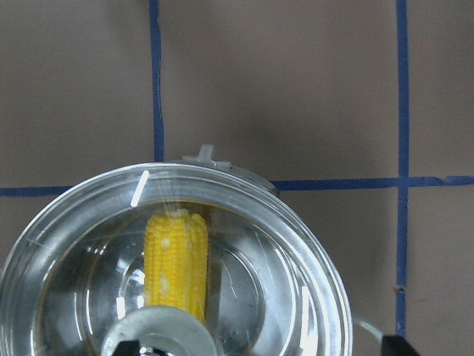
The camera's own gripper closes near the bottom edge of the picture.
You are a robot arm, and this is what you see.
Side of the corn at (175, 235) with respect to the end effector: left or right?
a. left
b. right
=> a
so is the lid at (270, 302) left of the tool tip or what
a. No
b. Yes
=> a
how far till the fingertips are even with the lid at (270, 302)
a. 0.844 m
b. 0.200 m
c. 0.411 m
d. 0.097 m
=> b
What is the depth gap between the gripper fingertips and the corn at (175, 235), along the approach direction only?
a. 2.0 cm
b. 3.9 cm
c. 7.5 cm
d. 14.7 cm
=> d
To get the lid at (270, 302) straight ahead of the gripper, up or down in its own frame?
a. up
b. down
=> b
